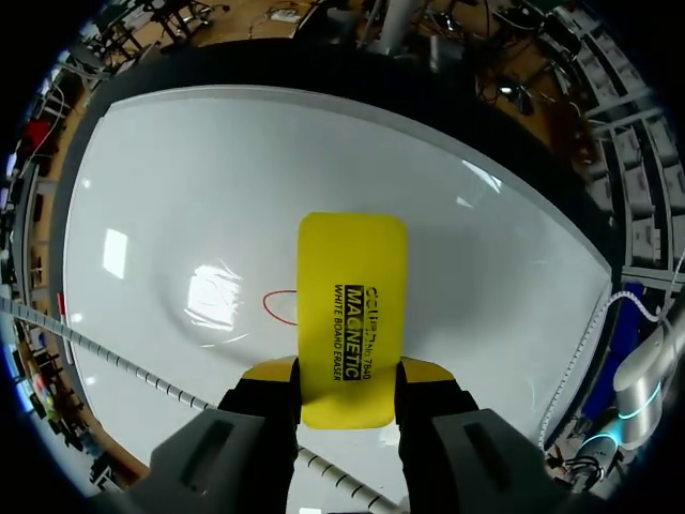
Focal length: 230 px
With the eraser located at column 351, row 284 set to zero depth, point column 276, row 111 sits at five centimetres.
From the viewpoint of this photo, point column 191, row 172 is fourteen centimetres away.
The range from the camera to point column 347, row 233 is nine centimetres.
The estimated depth of point column 171, row 175 from the camera is fourteen centimetres.
Point column 377, row 149 lies at roughly fifteen centimetres from the camera.
In this image, the depth of point column 518, row 250 is roughly sixteen centimetres.
The Euclidean distance from point column 276, row 111 to the eraser located at column 351, row 284 measures fifteen centimetres.
The distance between the lens and point column 259, row 316 is fifteen centimetres.
